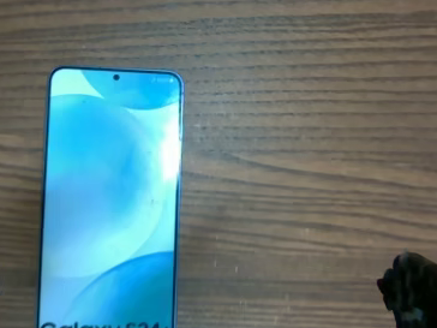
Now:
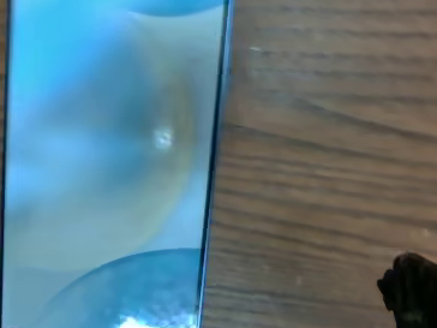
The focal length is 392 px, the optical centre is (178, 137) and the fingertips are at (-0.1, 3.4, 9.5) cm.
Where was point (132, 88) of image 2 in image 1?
[126, 153]
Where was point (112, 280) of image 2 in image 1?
[117, 279]
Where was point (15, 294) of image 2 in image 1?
[50, 296]
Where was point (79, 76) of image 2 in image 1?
[94, 148]
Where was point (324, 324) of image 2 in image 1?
[255, 297]
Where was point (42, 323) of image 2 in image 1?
[69, 315]
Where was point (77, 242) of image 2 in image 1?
[93, 255]
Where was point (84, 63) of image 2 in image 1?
[96, 139]
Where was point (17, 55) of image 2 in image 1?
[53, 137]
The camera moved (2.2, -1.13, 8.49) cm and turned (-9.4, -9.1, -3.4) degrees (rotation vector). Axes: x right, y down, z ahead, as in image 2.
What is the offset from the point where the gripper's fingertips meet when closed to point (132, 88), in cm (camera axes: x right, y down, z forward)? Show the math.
In image 1: (126, 153)
Lens distortion: small
Corrected for the turn = (126, 153) rotated by (9.4, 9.1, 3.4) degrees = (190, 87)
Shift in x = 190 - 132 = 58 px
Pixels from centre = 190 - 178 = 12 px
Depth = (focal length * move right - pixels from centre * move ahead) / shift = (392 * 2.2 - 12 * 8.49) / 58 = (862.4 - 101.88) / 58 = 760.52 / 58 = 13.1 cm
Right of the camera = (x - centre x) * depth / focal length = (132 - 178) * 13.1 / 392 = -1.5 cm
Down from the camera = (y - centre y) * depth / focal length = (88 - 137) * 13.1 / 392 = -1.6 cm
From the fingertips = (right, down, depth) - fingertips = (-1.5, -1.6, 13.1) - (-0.1, 3.4, 9.5) = (-1.4, -5.0, 3.6) cm
Between the fingers? no
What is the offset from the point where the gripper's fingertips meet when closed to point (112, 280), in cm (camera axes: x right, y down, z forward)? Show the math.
In image 1: (117, 279)
Lens distortion: small
Corrected for the turn = (117, 279) rotated by (9.4, 9.1, 3.4) degrees = (175, 207)
Shift in y = 207 - 280 = -73 px
Pixels from centre = 207 - 137 = 70 px
Depth = (focal length * move down - pixels from centre * move ahead) / shift = (392 * (-1.13) - 70 * 8.49) / (-73) = (-442.96 - 594.3) / (-73) = -1037.26 / (-73) = 14.2 cm
Right of the camera = (x - centre x) * depth / focal length = (112 - 178) * 14.2 / 392 = -2.4 cm
Down from the camera = (y - centre y) * depth / focal length = (280 - 137) * 14.2 / 392 = 5.2 cm
From the fingertips = (right, down, depth) - fingertips = (-2.4, 5.2, 14.2) - (-0.1, 3.4, 9.5) = (-2.3, 1.8, 4.7) cm
Between the fingers? no
